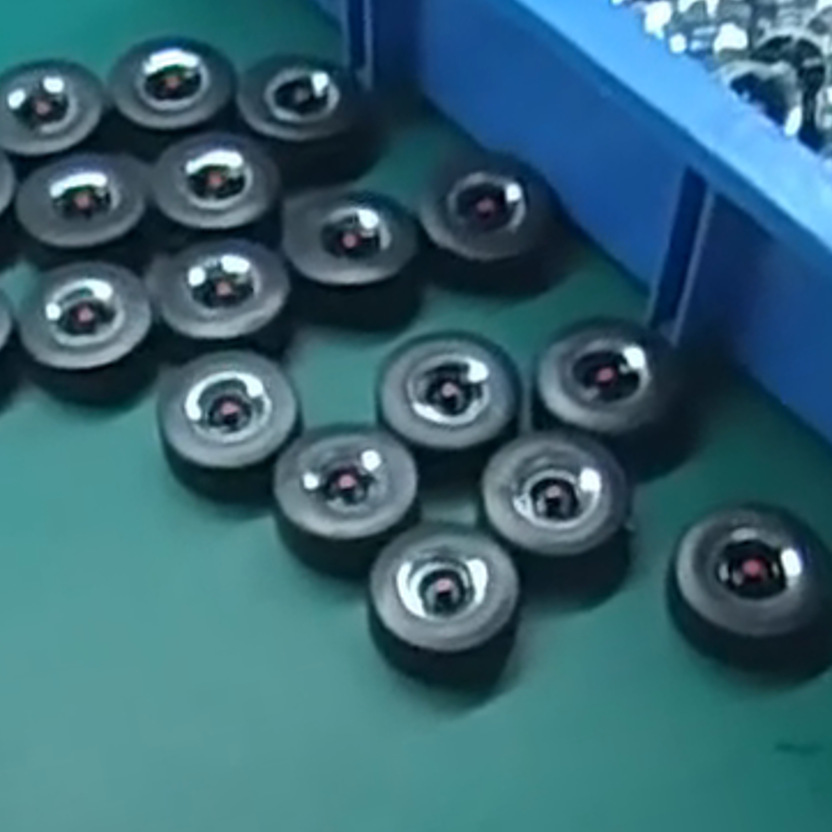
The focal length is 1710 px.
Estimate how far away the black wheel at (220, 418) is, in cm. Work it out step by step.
Edge pixels: (228, 351), (228, 501)
True size ≈ 4.0 cm
Apparent size = 501 - 351 = 150 px
Distance from the camera = focal length · true size / apparent size = 1710 · 4.0 / 150 = 45.6 cm
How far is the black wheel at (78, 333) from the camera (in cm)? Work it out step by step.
Edge pixels: (88, 262), (88, 404)
True size ≈ 4.0 cm
Apparent size = 404 - 262 = 142 px
Distance from the camera = focal length · true size / apparent size = 1710 · 4.0 / 142 = 48.2 cm
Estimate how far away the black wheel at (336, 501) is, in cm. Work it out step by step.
Edge pixels: (345, 427), (345, 577)
True size ≈ 3.9 cm
Apparent size = 577 - 427 = 150 px
Distance from the camera = focal length · true size / apparent size = 1710 · 3.9 / 150 = 44.5 cm
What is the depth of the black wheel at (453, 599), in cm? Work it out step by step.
Edge pixels: (445, 527), (446, 689)
True size ≈ 4.1 cm
Apparent size = √((446 - 445)² + (689 - 527)²) = 162 px
Distance from the camera = focal length · true size / apparent size = 1710 · 4.1 / 162 = 43.3 cm
